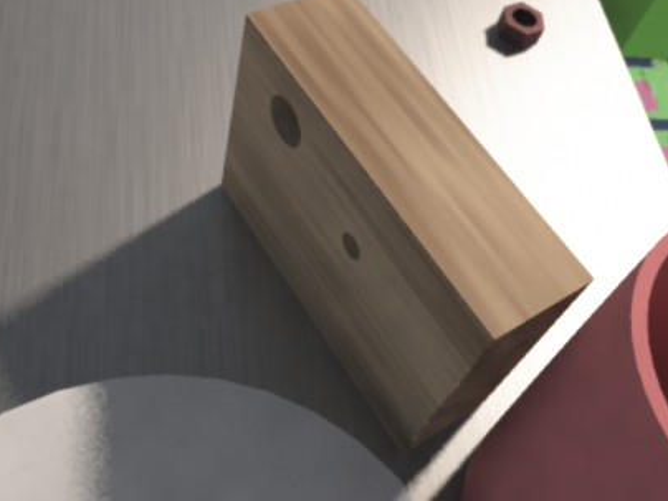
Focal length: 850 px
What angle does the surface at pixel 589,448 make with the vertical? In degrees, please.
1
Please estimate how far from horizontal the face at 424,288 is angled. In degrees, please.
90
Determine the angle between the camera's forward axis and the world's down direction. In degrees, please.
33
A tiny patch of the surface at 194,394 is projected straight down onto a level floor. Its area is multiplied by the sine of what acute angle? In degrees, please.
70
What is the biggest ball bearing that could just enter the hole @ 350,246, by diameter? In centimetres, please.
1
